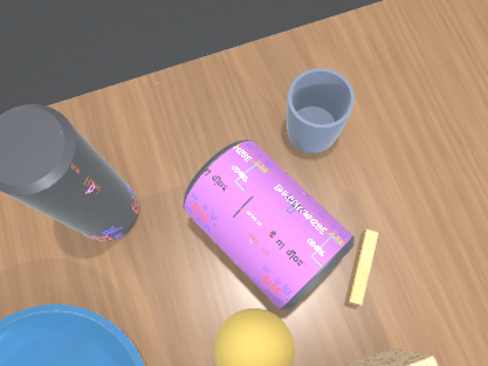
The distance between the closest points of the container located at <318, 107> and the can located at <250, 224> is 3.3cm.
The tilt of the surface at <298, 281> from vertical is 60 deg.
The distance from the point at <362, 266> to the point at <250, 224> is 10.2cm.
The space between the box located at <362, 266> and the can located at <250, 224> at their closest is 1.3cm.
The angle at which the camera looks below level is 71 deg.
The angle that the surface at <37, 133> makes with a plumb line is 90 deg.
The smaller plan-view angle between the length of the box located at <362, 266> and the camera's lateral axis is 73 deg.
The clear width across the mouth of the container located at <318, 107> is 4.5cm.
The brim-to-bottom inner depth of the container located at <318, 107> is 4.9cm.
